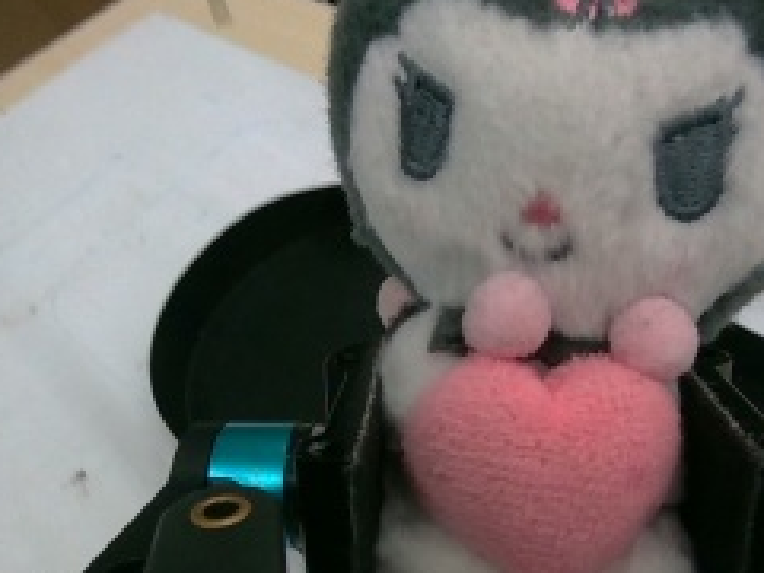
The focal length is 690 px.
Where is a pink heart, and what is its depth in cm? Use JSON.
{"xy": [539, 450], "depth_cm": 7.4}
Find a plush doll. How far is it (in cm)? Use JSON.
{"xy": [590, 128], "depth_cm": 6.9}
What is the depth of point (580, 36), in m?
0.07
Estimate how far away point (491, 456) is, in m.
0.07
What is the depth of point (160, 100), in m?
0.45
